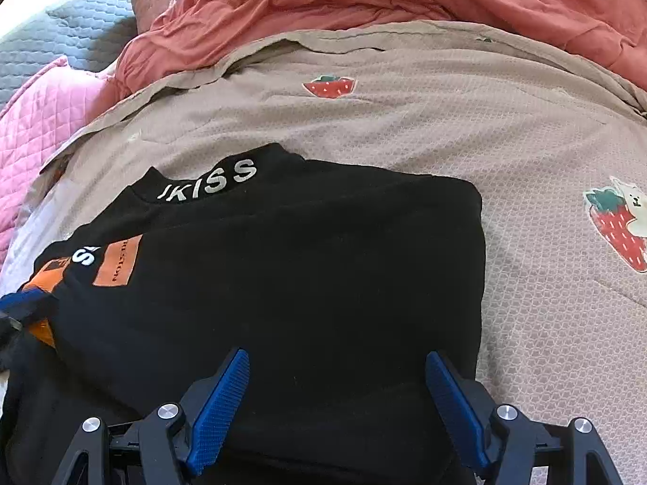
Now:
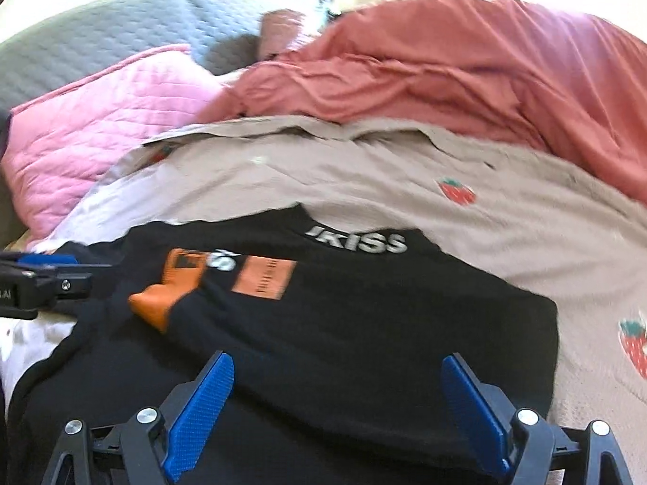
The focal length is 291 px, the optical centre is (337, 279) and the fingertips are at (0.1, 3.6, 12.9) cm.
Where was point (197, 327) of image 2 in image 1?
[72, 337]
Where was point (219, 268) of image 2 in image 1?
[81, 264]
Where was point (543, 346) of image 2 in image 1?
[464, 249]
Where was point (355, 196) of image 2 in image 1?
[213, 134]
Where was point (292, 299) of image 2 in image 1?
[144, 278]
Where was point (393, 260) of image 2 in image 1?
[246, 192]
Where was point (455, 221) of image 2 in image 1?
[326, 119]
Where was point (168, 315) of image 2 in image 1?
[51, 329]
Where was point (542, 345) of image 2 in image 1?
[463, 248]
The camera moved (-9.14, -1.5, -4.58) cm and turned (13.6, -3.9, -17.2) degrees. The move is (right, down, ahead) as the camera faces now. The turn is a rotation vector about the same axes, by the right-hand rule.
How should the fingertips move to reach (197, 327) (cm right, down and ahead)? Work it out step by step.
Match in image 1: (72, 337)
Lens distortion: too large to triangulate
Depth by eye ≈ 18.7 cm
Right of the camera ≈ -9.9 cm
Down from the camera ≈ 3.5 cm
Offset = (right, down, depth) - fingertips = (-9.9, 3.5, 18.7) - (0.1, 3.6, 12.9) = (-10.0, -0.1, 5.8) cm
Would closing now pinch that exact spot? no
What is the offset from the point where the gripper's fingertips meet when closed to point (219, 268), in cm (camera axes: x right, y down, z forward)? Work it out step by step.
Match in image 1: (81, 264)
Lens distortion: too large to triangulate
Depth by eye ≈ 23.9 cm
Right of the camera ≈ -10.3 cm
Down from the camera ≈ -0.9 cm
Offset = (right, down, depth) - fingertips = (-10.3, -0.9, 23.9) - (0.1, 3.6, 12.9) = (-10.4, -4.5, 11.0) cm
Would closing now pinch that exact spot? no
